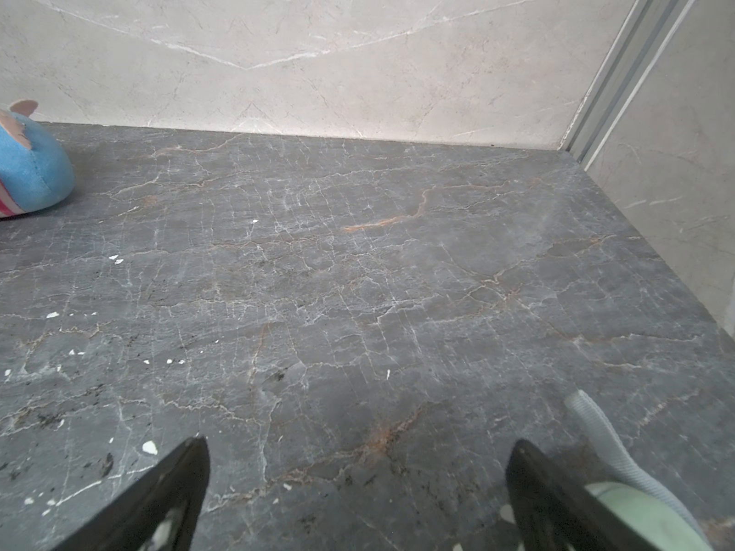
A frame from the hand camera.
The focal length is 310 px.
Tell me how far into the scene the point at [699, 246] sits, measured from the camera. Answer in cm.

Close to 30.9 cm.

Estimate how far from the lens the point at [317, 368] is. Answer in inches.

Around 7.7 in.

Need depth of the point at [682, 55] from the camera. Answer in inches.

It's roughly 12.8 in from the lens.

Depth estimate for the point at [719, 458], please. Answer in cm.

It's 18.1 cm away.

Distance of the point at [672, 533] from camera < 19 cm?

Yes

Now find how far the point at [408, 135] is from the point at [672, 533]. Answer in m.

Around 0.418 m.

